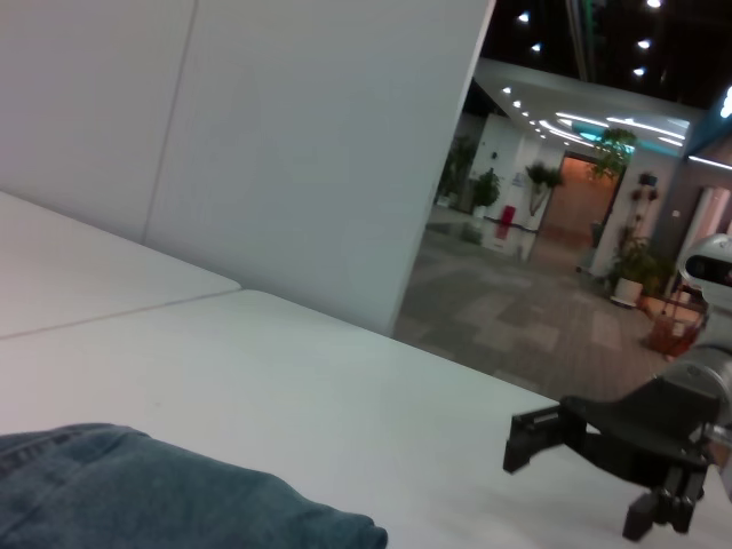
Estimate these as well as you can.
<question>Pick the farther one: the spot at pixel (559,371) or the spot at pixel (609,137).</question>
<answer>My answer is the spot at pixel (609,137).</answer>
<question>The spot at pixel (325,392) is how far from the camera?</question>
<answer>Close to 61.9 cm.</answer>
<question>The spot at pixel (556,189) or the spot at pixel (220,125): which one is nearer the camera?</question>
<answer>The closer one is the spot at pixel (220,125).</answer>
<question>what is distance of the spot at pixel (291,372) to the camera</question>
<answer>It's 64.7 cm away.</answer>
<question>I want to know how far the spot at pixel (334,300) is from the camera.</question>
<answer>I'd say 90.4 cm.</answer>
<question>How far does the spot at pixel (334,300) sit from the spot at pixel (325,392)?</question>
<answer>Best guess: 29.5 cm.</answer>
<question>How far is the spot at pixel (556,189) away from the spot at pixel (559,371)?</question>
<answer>Estimated: 256.7 cm.</answer>
